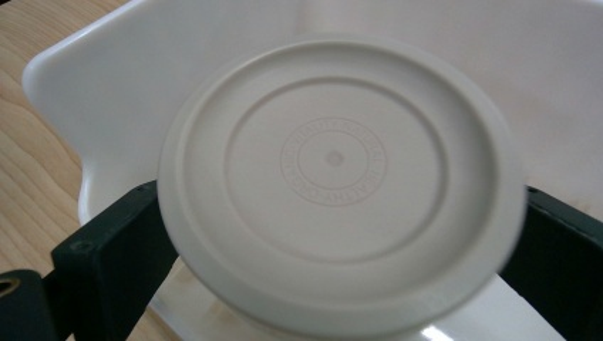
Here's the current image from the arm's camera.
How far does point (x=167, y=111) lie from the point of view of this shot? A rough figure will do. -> about 13 cm
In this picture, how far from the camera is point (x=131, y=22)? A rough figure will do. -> about 10 cm
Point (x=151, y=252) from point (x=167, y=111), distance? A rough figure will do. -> about 8 cm
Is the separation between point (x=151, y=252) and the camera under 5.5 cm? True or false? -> false
